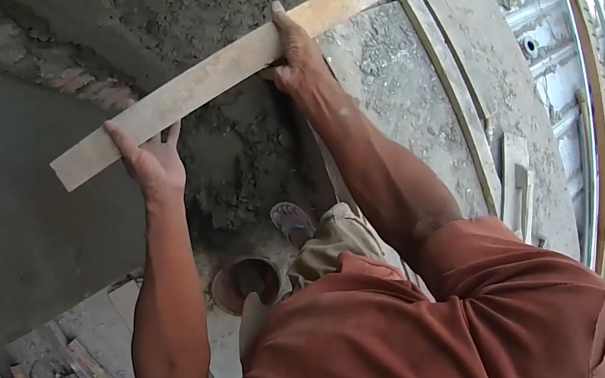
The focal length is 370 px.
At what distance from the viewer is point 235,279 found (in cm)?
134.1

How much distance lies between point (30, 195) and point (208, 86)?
390 millimetres

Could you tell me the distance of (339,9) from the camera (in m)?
0.527

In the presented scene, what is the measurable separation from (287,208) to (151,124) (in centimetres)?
91.6

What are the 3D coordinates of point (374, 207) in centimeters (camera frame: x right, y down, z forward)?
(8.7, 2.3, 44.0)

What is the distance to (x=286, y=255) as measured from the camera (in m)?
1.400

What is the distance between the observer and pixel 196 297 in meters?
0.433

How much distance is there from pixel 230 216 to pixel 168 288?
902 millimetres

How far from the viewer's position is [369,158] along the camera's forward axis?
0.437m

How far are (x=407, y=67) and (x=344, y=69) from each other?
0.709 feet

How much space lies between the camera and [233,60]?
0.501 metres

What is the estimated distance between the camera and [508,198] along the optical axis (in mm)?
1092

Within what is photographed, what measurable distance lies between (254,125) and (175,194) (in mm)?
858

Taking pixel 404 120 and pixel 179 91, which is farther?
pixel 404 120

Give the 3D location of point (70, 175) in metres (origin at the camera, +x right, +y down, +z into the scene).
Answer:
(-0.332, -0.016, 0.461)

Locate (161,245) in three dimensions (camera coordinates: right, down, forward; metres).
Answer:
(-0.180, 0.076, 0.453)

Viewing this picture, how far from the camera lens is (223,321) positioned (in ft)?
4.451

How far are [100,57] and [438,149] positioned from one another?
0.963 meters

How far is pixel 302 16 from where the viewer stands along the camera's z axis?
1.675 ft
